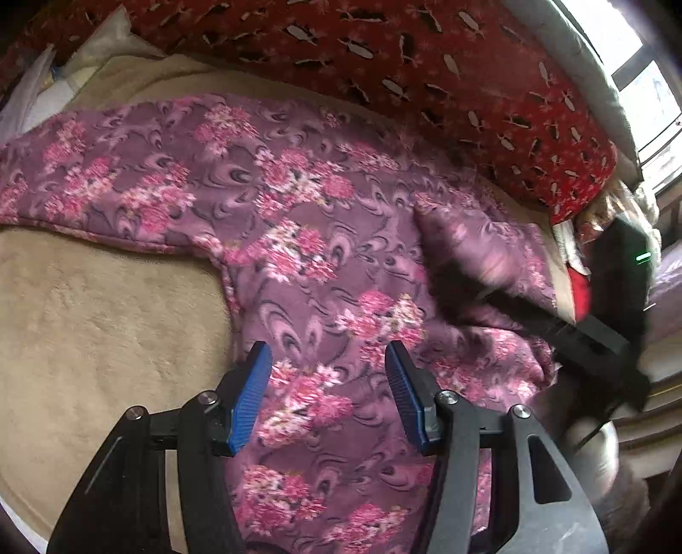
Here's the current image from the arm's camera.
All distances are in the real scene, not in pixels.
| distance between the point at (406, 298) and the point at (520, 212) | 379 mm |
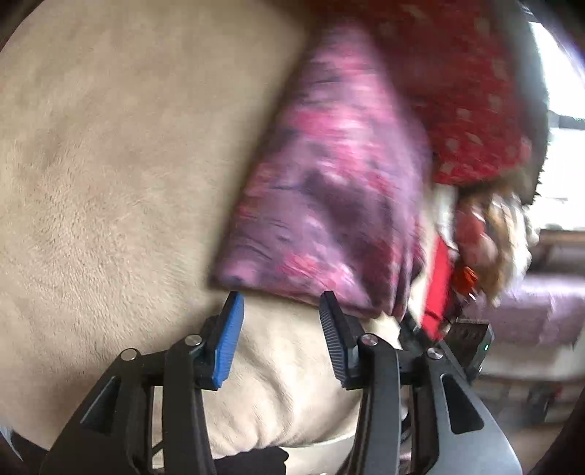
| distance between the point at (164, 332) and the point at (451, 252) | 933 mm |
